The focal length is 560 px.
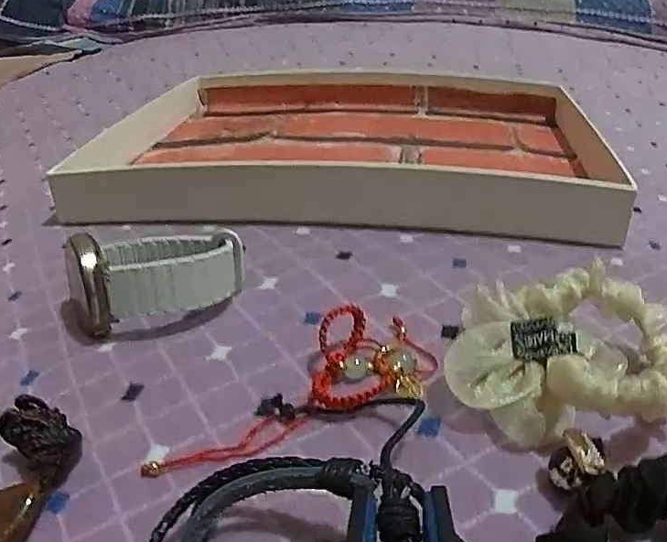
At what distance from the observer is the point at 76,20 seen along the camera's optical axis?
122.3 centimetres

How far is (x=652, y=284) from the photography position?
0.766 ft

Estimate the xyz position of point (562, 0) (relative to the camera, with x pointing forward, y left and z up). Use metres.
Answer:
(0.989, -0.438, 0.568)

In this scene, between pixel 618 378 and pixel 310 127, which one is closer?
pixel 618 378

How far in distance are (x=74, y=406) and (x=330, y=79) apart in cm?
38.0

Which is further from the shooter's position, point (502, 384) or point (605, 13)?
point (605, 13)

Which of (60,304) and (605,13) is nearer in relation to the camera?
(60,304)

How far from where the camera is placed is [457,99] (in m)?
0.473

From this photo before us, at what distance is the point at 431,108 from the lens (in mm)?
479

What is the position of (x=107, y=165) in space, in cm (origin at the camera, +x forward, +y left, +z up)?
(37.4, 15.9, 7.8)

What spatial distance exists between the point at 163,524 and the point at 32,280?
18.9 centimetres

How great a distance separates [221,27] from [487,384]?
114.9 centimetres

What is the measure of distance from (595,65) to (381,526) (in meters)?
0.787

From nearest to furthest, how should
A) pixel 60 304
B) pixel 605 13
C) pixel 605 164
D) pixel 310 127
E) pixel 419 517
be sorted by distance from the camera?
pixel 419 517
pixel 60 304
pixel 605 164
pixel 310 127
pixel 605 13

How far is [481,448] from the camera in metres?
0.158

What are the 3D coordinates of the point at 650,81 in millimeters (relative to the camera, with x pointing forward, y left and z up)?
(647, -411, 273)

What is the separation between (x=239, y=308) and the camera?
232mm

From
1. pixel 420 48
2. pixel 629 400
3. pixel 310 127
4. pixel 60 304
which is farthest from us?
pixel 420 48

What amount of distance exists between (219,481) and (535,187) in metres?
0.203

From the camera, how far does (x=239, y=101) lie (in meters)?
0.506

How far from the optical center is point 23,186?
40.0 centimetres

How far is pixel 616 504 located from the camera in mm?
120

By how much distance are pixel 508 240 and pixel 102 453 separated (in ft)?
0.679
